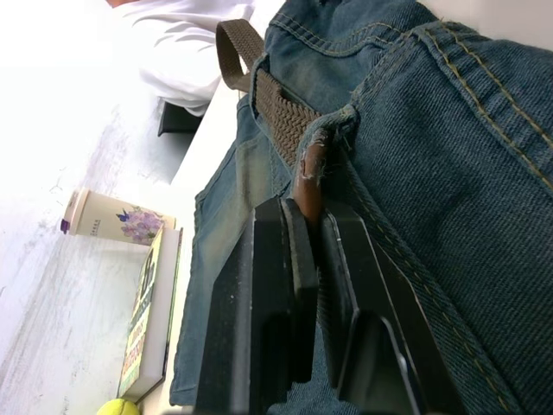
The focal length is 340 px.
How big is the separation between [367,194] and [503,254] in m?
0.038

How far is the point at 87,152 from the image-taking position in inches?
30.63

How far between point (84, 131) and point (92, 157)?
82 millimetres

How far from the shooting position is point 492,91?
0.088 meters

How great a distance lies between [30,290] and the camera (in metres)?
0.567

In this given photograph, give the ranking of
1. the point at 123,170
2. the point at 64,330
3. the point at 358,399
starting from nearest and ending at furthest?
the point at 358,399 → the point at 64,330 → the point at 123,170

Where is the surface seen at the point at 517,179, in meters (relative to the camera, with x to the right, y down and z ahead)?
(0.058, -0.007, 0.080)

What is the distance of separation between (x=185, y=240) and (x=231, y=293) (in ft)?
1.652

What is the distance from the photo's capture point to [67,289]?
59.3 centimetres

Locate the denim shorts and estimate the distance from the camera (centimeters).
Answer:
[448, 130], 9.3 centimeters

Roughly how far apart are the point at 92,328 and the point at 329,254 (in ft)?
2.071

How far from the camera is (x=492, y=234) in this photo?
0.265 ft

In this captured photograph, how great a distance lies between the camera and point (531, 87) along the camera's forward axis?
3.26 inches

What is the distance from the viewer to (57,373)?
1.695 feet

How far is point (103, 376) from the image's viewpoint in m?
0.540

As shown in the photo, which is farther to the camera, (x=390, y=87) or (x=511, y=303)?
(x=390, y=87)

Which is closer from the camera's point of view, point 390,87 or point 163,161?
point 390,87

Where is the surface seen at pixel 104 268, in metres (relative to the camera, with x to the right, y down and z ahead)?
(-0.329, 0.116, 0.641)
